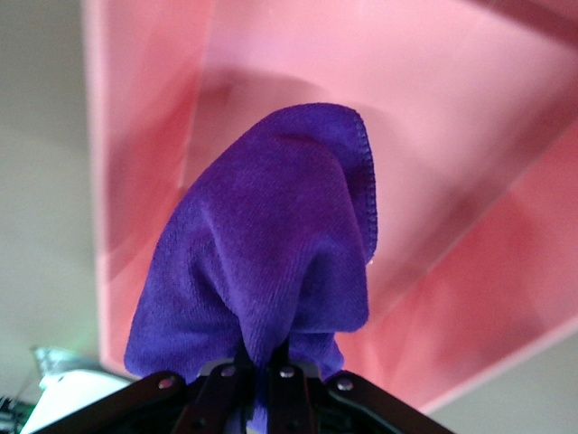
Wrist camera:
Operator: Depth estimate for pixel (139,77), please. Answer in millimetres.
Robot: 145 millimetres
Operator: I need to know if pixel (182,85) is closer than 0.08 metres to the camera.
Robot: No
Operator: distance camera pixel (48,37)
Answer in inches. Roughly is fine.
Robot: 8 inches
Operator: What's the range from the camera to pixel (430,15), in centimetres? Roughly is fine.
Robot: 18 centimetres
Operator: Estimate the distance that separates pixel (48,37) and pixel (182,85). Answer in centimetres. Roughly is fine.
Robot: 10 centimetres
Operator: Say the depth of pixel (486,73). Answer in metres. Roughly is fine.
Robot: 0.19 metres
